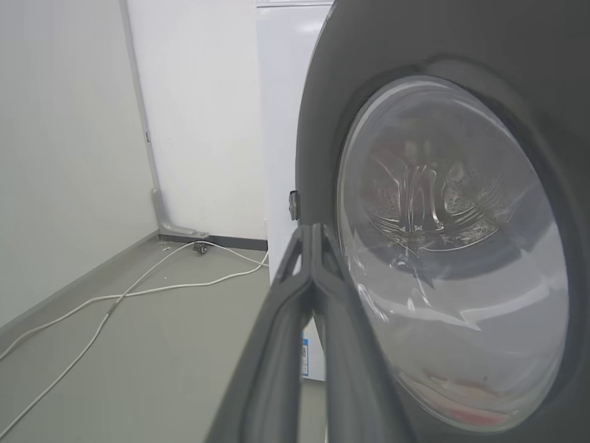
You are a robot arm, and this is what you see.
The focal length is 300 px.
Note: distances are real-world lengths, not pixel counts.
Give me the direct distance from the spot at (x=36, y=202) to the spot at (x=245, y=145). A rough figure will do. 628 mm
distance from camera to the spot at (x=163, y=390)? A rough figure will do. 726 mm
dist the spot at (x=247, y=34) to the spot at (x=38, y=380)? A rough figure will do. 1115 mm
i need the depth for the spot at (x=142, y=344)
A rough figure will do. 859 mm
Are the camera and the spot at (x=161, y=131) separated by more than 900 mm? Yes
